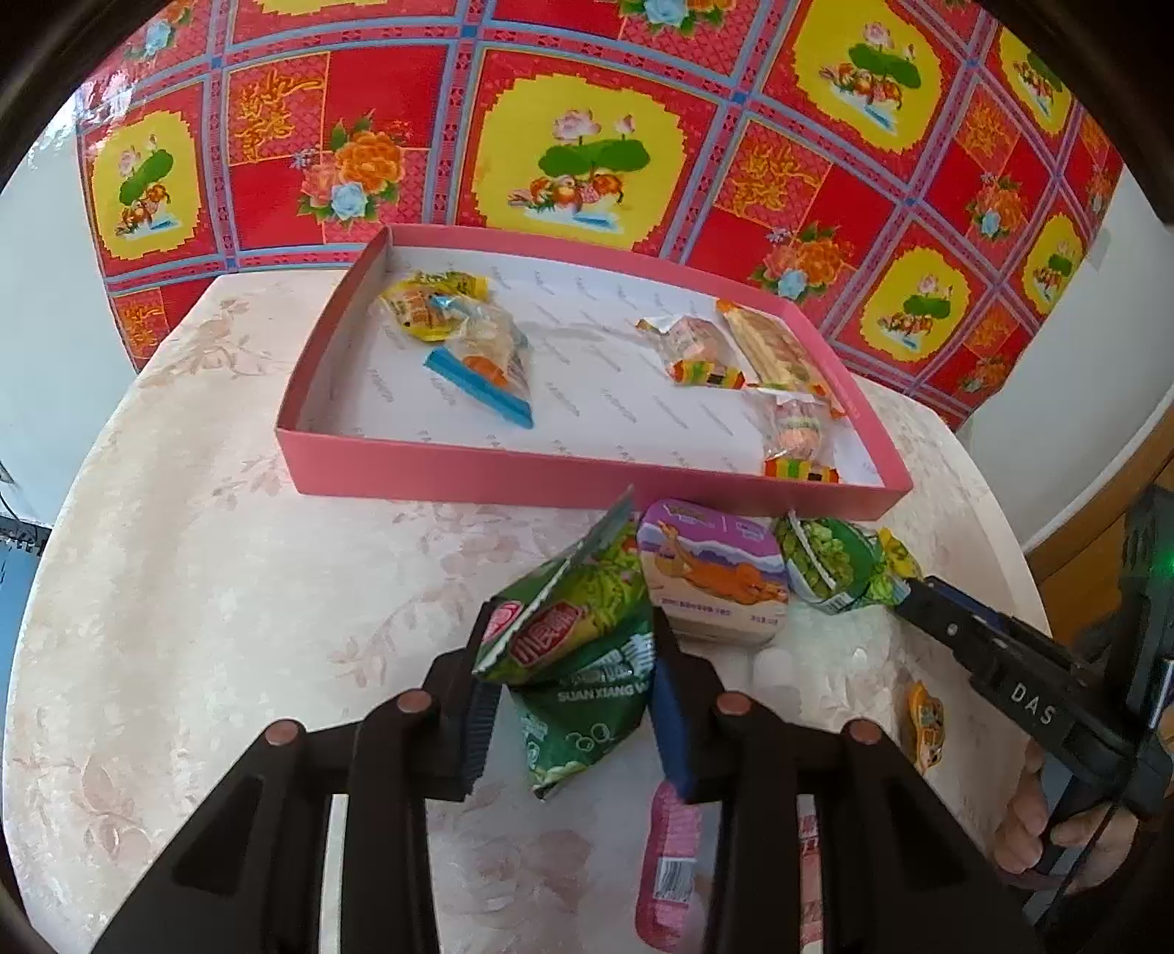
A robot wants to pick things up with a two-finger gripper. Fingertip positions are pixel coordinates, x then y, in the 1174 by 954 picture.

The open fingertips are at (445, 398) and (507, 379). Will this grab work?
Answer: No

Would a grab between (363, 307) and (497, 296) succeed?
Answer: No

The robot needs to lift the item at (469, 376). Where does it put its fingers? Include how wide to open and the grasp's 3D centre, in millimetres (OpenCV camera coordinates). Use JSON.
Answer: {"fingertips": [[366, 351], [519, 335]], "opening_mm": 73, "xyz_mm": [-57, -73, 191]}

